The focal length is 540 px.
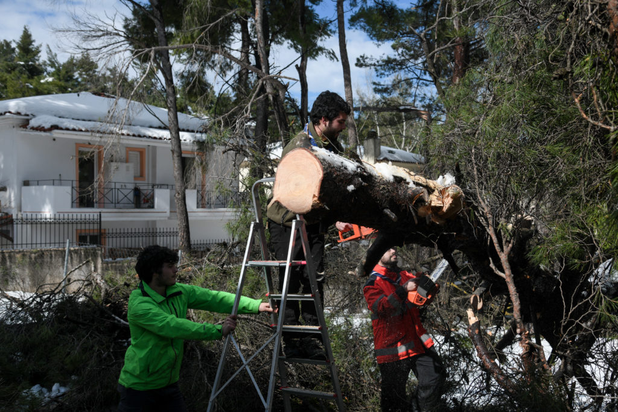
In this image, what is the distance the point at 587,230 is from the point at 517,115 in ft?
3.49

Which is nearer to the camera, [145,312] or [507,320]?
[145,312]

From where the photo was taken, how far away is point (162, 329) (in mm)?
3250

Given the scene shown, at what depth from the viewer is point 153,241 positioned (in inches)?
725

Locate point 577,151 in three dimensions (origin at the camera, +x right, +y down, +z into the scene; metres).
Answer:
(1.95, -0.39, 3.88)

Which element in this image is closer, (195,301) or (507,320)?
(195,301)

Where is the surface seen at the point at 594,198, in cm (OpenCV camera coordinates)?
(199, -5, 374)

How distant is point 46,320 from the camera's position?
570cm

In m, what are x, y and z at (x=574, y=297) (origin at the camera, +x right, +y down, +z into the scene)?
(2.17, 0.75, 4.37)

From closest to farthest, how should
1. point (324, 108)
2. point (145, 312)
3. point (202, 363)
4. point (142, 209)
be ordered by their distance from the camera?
point (145, 312)
point (324, 108)
point (202, 363)
point (142, 209)

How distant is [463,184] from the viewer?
14.3ft

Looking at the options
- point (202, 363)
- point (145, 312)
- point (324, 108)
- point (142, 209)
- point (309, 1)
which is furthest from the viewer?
point (142, 209)

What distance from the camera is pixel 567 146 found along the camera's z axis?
12.9 feet

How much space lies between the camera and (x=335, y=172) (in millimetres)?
3264

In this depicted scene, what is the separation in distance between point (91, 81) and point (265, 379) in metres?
7.89

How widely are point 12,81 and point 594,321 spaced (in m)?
29.5

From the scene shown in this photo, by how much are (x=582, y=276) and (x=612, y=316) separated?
0.59 metres

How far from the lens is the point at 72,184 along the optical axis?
16281mm

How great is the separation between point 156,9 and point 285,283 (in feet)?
36.6

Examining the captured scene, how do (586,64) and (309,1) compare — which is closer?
(586,64)

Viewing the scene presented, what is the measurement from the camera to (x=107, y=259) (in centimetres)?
1273

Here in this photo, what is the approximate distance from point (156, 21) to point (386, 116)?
36.7ft

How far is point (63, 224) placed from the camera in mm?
15500
